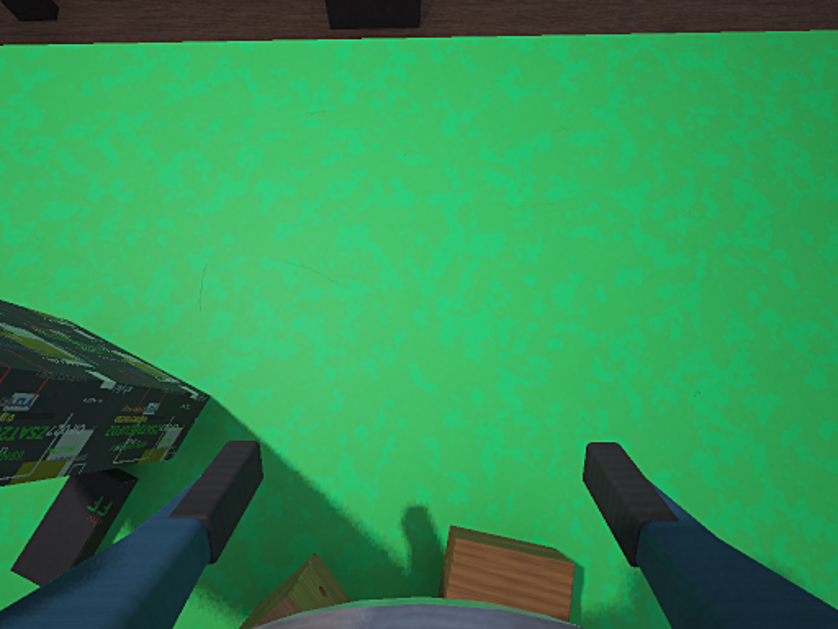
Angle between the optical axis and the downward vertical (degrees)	14
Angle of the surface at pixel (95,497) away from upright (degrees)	90
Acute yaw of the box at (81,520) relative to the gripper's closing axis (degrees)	66
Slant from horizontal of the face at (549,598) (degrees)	0
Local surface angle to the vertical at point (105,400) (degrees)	0
